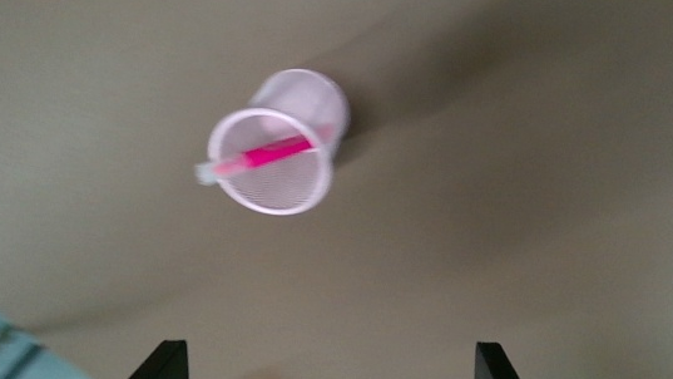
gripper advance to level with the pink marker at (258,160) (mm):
216
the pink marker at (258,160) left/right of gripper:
left
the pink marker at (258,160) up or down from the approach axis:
up
